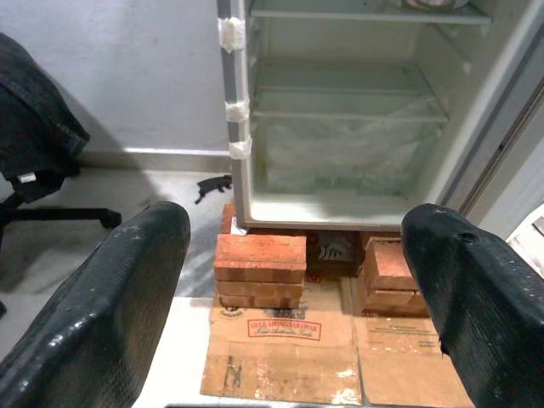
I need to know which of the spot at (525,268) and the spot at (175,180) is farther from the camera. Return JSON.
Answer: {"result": "spot at (175,180)"}
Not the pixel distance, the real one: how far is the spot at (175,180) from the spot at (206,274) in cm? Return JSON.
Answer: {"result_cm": 39.1}
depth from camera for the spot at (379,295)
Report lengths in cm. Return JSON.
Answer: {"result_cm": 81.2}
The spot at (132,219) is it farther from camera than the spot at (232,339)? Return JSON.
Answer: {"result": false}
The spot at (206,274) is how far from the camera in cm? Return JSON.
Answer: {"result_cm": 95.4}
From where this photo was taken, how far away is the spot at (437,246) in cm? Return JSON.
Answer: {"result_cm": 8.2}
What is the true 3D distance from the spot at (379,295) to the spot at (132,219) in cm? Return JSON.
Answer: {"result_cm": 81.2}
